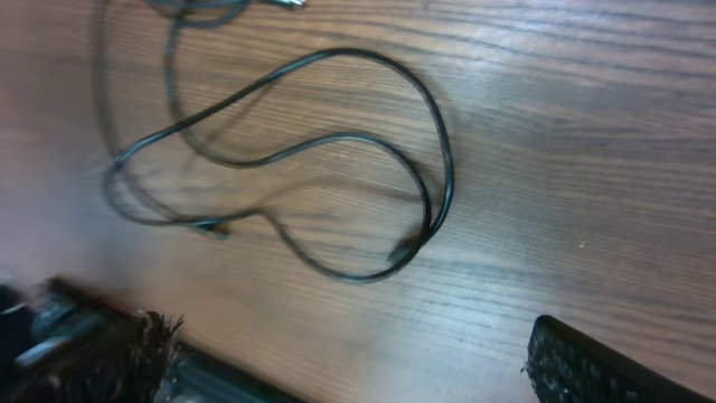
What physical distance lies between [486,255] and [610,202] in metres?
0.076

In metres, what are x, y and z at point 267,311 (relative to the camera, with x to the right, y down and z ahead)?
(-0.082, 0.105, 0.340)

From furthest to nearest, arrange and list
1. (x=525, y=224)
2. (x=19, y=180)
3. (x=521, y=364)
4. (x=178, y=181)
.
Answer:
(x=19, y=180)
(x=178, y=181)
(x=521, y=364)
(x=525, y=224)

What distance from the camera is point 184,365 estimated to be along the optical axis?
1.328ft

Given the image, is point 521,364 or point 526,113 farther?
point 521,364

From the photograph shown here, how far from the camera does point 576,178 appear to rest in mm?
201

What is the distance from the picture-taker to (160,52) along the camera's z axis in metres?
0.295

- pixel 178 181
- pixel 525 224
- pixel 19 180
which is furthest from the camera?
pixel 19 180

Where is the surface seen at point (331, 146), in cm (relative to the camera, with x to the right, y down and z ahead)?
(-1.6, -3.8, 25.7)

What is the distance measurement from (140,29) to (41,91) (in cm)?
17.4

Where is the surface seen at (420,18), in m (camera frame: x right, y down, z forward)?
(0.038, -0.104, 0.208)

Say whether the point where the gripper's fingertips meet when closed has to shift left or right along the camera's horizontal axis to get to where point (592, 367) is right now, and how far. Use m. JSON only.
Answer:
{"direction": "right", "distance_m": 0.046}

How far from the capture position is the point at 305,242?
0.967ft

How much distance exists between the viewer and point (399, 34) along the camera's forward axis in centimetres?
21.5

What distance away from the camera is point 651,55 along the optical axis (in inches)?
6.76

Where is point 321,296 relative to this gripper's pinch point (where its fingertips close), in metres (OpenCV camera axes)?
(-0.028, 0.046, 0.212)

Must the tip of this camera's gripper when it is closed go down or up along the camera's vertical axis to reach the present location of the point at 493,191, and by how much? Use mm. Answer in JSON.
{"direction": "up", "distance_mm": 40}

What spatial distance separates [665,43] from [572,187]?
0.257ft

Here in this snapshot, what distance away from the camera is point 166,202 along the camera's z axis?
0.351 meters

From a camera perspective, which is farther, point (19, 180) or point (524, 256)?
point (19, 180)

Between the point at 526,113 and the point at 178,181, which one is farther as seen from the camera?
the point at 178,181

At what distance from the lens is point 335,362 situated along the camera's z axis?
1.066 ft

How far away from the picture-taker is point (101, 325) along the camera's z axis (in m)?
0.416

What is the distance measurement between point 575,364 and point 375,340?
0.239 metres

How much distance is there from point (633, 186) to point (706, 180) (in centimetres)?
2.9

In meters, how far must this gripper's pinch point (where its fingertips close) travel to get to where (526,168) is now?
0.161
